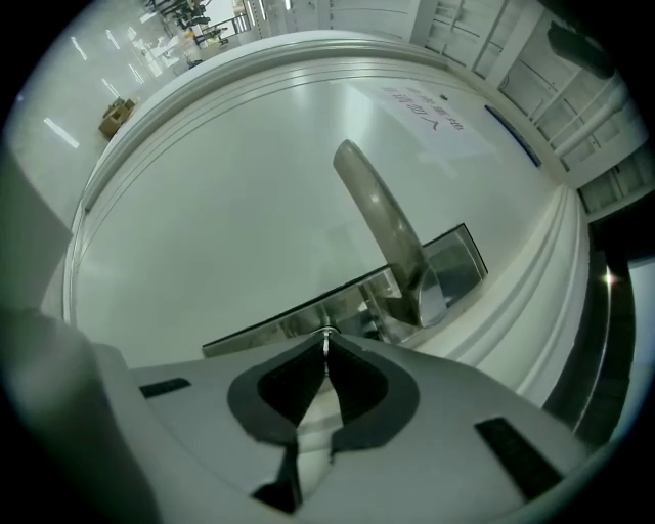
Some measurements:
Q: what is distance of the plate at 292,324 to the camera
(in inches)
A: 5.0 in
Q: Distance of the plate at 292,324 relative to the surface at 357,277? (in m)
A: 0.073 m
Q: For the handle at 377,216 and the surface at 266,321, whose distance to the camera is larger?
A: the surface at 266,321
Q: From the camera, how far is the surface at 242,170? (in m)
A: 0.173 m
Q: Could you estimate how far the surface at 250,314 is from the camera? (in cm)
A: 13.4 cm
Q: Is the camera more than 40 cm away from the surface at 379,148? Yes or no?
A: no
